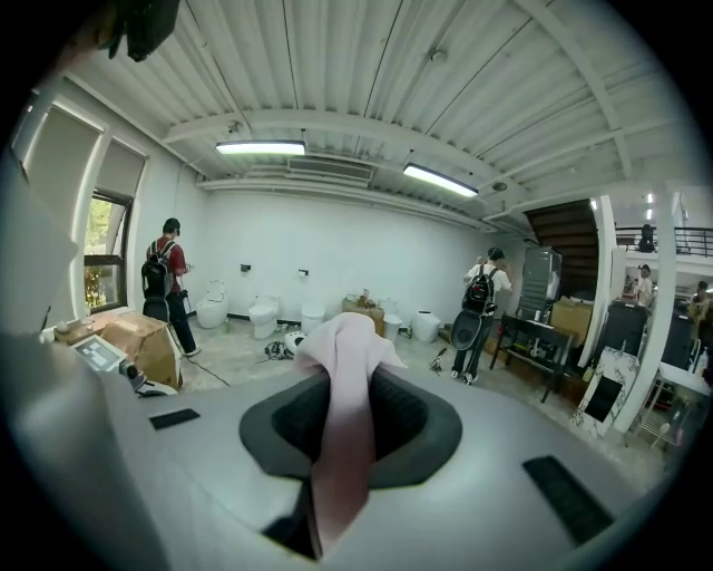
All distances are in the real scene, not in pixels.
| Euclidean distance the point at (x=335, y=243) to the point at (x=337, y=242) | 3.0 centimeters. |
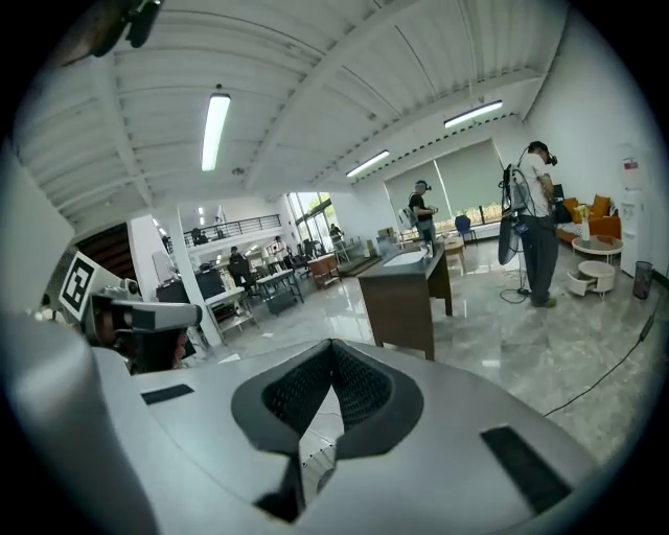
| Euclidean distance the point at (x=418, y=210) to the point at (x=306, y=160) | 250.7 centimeters. |
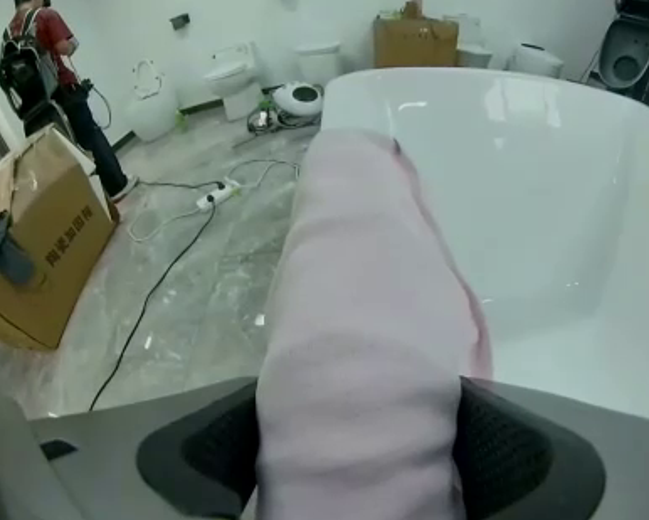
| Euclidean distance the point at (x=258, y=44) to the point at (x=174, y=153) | 144.5 centimeters. |
